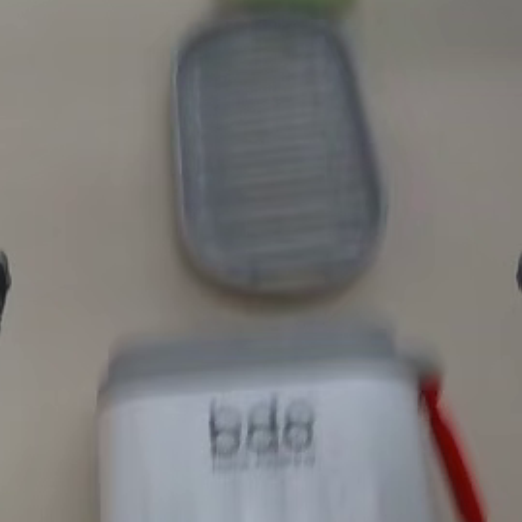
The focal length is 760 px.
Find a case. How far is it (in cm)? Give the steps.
Pixel: (258, 507)
Edge pixels: (100, 516), (438, 506)
Apparent span = √((438 - 100)² + (516 - 506)²) = 338 px
True span ≈ 5.5 cm
Distance from the camera = focal length × true span / apparent span = 760 × 5.5 / 338 = 12.4 cm
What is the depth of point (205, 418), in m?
0.131
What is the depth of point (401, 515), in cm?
12.0
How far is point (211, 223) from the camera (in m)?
0.190
